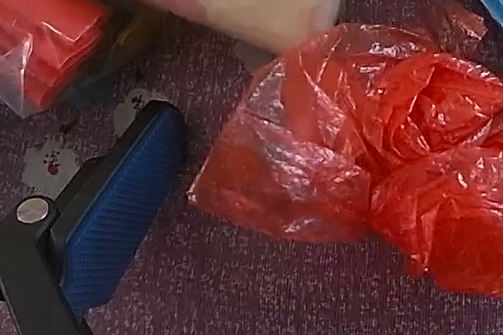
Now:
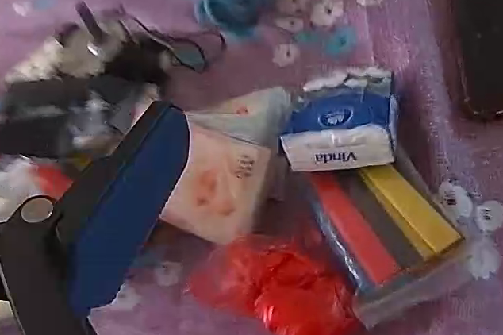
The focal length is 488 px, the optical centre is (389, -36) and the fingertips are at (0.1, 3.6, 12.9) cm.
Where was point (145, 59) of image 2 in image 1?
out of view
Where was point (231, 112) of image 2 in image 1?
out of view
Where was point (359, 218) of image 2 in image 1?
out of view
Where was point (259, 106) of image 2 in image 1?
out of view
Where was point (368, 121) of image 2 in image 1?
out of view
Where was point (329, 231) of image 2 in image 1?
out of view
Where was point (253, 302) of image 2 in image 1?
[369, 199]
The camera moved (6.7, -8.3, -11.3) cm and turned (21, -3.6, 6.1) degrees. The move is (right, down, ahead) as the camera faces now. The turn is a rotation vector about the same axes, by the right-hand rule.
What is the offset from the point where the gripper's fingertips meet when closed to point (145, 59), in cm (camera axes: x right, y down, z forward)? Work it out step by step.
Match in image 1: out of view, so can't triangulate
Depth by eye ~ 31.9 cm
Right of the camera ~ -17.8 cm
Down from the camera ~ 6.9 cm
From the fingertips = (right, down, depth) - fingertips = (-17.8, 6.9, 31.9) - (0.1, 3.6, 12.9) = (-17.9, 3.3, 19.0) cm
Would closing now pinch that exact spot? no
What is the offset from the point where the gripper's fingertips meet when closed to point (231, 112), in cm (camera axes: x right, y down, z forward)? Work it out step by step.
Match in image 1: out of view, so can't triangulate
Depth by eye ~ 27.6 cm
Right of the camera ~ -9.6 cm
Down from the camera ~ 9.0 cm
From the fingertips = (right, down, depth) - fingertips = (-9.6, 9.0, 27.6) - (0.1, 3.6, 12.9) = (-9.7, 5.4, 14.7) cm
Would closing now pinch that exact spot? no
